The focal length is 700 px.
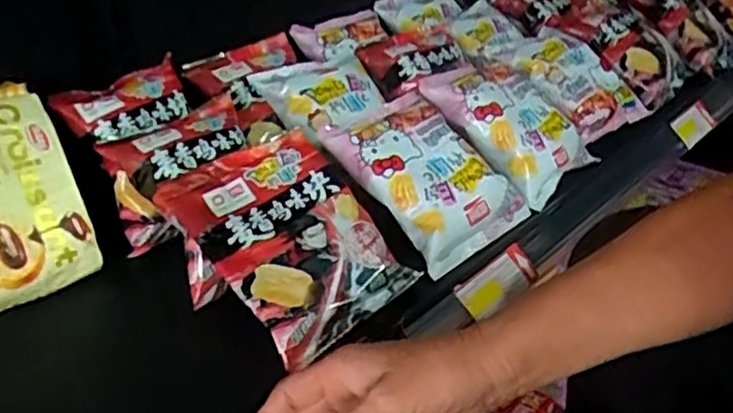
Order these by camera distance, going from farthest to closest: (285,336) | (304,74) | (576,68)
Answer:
(576,68)
(304,74)
(285,336)

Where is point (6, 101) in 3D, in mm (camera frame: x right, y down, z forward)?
(-300, -87, 580)

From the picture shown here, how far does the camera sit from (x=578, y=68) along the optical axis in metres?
0.83

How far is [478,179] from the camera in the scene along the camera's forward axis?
643 millimetres

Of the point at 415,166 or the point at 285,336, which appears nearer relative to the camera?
the point at 285,336

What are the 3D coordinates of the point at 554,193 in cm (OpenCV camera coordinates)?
(18.9, -1.3, 70.2)

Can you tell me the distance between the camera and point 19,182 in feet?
1.89

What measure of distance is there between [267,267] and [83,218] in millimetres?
176

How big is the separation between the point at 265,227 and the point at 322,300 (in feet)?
0.27

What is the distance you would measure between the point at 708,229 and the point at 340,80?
16.26 inches

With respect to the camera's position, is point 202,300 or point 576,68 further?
point 576,68

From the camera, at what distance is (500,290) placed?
607mm

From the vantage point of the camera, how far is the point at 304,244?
0.56 m

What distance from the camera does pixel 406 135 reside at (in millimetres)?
655

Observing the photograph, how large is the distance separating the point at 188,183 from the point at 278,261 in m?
0.10

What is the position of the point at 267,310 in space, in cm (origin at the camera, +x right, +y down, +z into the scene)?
(-7.4, 7.8, 52.1)

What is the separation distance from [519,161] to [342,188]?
19.5 centimetres

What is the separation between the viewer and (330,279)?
0.54 m

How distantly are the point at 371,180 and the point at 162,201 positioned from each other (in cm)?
18.6

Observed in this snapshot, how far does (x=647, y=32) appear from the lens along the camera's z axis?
0.93 m

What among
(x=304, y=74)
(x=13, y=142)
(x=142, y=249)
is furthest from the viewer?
(x=304, y=74)

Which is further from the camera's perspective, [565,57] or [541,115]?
[565,57]

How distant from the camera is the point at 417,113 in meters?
0.68
